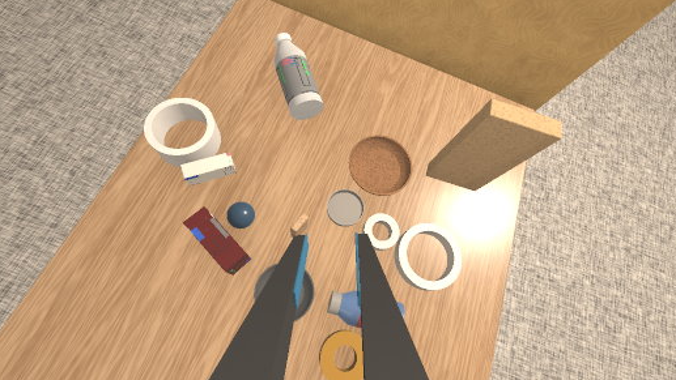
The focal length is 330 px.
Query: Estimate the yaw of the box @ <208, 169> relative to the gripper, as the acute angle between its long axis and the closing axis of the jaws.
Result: 20 degrees
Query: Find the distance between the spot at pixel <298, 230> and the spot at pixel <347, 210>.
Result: 100 mm
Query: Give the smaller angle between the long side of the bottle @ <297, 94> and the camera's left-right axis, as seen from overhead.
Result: 71 degrees
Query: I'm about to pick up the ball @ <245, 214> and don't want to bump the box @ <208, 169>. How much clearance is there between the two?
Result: 55 mm
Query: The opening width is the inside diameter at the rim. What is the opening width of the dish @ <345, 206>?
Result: 57 mm
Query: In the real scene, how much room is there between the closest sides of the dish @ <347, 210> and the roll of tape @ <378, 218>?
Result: 9 mm
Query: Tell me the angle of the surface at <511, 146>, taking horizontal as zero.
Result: 90 degrees
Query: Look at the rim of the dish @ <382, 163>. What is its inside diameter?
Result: 102 mm
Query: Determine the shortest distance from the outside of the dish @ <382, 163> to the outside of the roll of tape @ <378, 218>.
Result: 30 mm
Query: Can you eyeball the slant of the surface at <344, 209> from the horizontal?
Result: 0 degrees
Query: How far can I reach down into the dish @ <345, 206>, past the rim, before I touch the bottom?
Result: 11 mm
